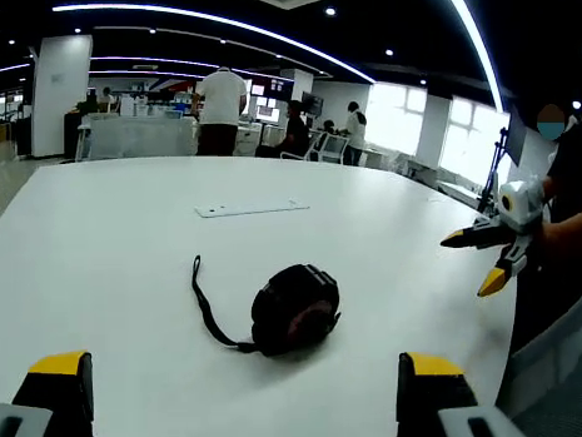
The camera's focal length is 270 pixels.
<question>I need to know: is point (x=253, y=190) nearer the camera than point (x=185, y=98) is? (yes/no)</question>
<answer>Yes</answer>
<question>I need to know: is point (x=255, y=200) nearer the camera than point (x=294, y=367) is? (yes/no)</question>
<answer>No</answer>
<question>I need to know: is point (x=329, y=147) nearer the camera than point (x=53, y=312) is? (yes/no)</question>
<answer>No</answer>
<question>I'm wondering how far point (x=371, y=162) is from point (x=53, y=312). In inches, please. Leave out the unit.</question>
<answer>210.4</answer>
